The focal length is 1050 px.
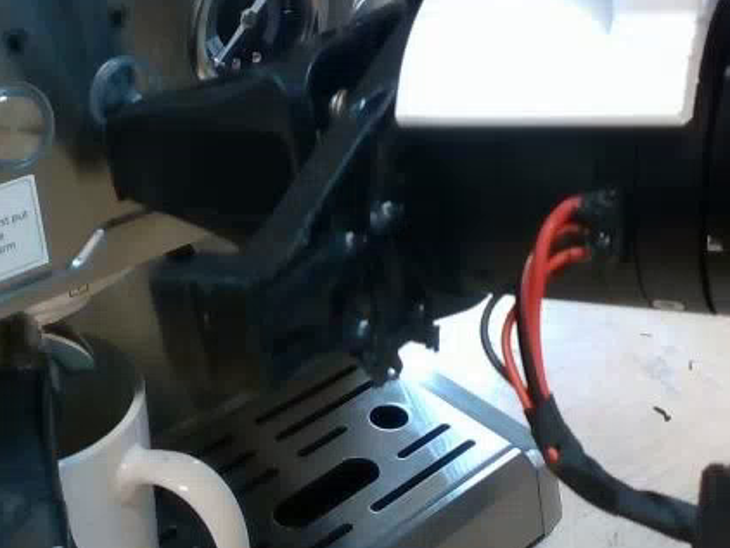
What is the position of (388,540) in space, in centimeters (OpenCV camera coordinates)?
(1.0, 10.9, 42.3)

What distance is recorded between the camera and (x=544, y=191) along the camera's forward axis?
18.1 cm

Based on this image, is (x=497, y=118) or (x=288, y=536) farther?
(x=288, y=536)

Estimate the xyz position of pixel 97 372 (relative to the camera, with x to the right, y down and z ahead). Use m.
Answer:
(-0.090, 0.033, 0.353)

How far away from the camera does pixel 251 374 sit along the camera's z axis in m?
0.157

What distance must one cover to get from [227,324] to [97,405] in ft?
0.661

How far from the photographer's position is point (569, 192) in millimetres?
178

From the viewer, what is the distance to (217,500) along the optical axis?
0.333 metres

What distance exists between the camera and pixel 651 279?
18.3 cm

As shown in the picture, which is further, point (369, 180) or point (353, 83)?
point (353, 83)

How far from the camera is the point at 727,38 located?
16.9 cm

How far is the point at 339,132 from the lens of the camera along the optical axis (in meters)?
0.178

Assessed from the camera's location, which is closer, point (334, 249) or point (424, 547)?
point (334, 249)

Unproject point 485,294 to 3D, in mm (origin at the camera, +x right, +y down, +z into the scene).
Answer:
(24, 4, 207)

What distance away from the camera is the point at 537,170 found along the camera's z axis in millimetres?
179

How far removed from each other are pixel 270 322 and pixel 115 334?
28.2 cm

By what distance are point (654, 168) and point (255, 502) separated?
1.000 ft

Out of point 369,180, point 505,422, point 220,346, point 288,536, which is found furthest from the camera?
point 505,422

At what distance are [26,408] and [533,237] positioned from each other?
14.7cm

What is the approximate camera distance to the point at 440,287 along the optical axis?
20.5 centimetres

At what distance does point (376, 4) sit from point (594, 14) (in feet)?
0.458

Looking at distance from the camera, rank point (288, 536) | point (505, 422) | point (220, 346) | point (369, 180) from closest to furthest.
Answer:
point (220, 346)
point (369, 180)
point (288, 536)
point (505, 422)

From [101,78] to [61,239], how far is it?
0.133ft
